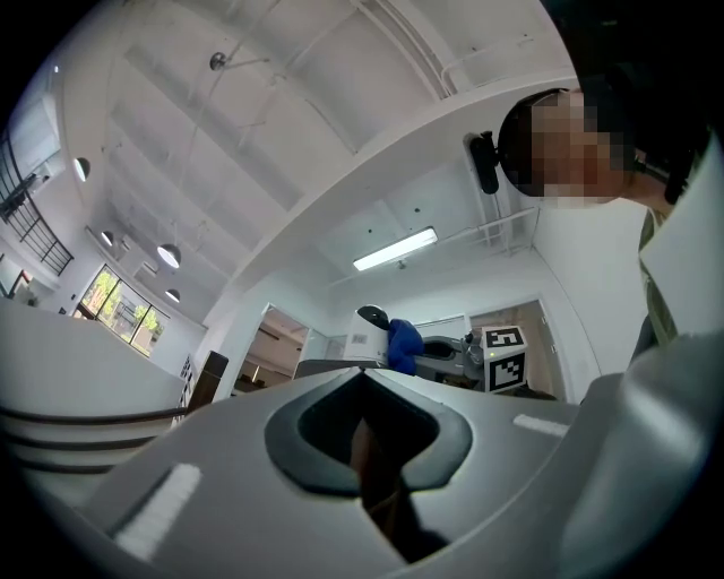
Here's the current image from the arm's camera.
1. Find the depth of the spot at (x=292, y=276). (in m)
Close to 3.224 metres.
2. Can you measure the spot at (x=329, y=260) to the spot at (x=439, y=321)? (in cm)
Just about 251.1 centimetres.
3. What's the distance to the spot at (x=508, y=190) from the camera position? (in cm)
Around 164.0 centimetres.
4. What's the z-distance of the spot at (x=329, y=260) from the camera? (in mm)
Somewhere near 3661 millimetres.
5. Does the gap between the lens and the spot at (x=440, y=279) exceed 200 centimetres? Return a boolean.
True
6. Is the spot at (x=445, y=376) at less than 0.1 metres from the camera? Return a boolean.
False
